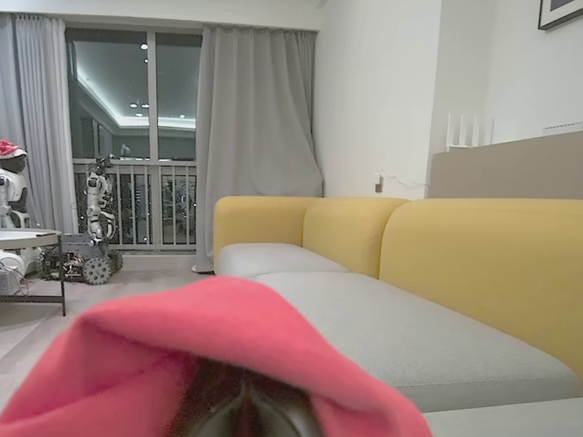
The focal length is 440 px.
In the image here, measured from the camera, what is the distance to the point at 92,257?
3.045 m

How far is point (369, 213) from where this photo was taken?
81.12 inches

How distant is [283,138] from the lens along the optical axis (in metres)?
3.761

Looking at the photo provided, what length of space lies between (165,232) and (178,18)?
5.875 feet

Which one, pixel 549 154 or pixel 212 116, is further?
pixel 212 116

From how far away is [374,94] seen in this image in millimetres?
2826

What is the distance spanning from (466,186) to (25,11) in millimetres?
3513

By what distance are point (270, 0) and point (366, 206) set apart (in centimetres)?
250.3

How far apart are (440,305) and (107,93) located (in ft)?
11.441

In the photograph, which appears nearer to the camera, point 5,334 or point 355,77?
point 5,334

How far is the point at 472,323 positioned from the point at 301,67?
3128 mm

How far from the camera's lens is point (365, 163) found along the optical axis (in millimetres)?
2901

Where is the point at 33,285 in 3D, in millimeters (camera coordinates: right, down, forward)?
(-1819, 468, 2925)

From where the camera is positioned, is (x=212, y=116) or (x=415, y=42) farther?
(x=212, y=116)

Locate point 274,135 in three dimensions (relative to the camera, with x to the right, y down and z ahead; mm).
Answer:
(-142, -683, 3757)

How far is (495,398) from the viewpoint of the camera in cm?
83.3

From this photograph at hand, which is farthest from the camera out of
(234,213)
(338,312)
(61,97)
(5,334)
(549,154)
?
(61,97)

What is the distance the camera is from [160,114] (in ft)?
12.931

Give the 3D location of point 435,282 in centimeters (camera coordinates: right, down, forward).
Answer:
(48.2, 22.0, 153.8)

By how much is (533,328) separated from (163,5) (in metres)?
3.633

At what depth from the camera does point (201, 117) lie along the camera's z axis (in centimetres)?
374.9

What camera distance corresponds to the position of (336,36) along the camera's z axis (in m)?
3.526

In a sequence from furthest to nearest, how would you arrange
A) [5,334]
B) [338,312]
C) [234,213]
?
1. [234,213]
2. [5,334]
3. [338,312]
